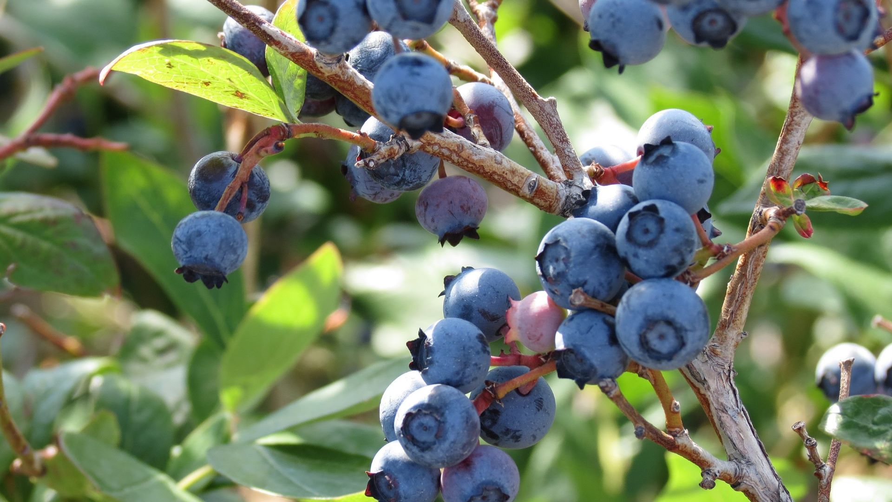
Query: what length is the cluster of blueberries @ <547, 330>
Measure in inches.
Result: around 2.6 inches
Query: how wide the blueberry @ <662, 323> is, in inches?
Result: around 0.5 inches
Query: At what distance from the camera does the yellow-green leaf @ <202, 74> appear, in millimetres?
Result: around 173 millimetres
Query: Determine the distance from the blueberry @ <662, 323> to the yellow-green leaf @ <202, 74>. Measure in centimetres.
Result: around 7.5 centimetres
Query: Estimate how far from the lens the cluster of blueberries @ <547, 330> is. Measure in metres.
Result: around 0.169 metres
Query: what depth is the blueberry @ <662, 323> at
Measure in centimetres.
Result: around 15.2 centimetres
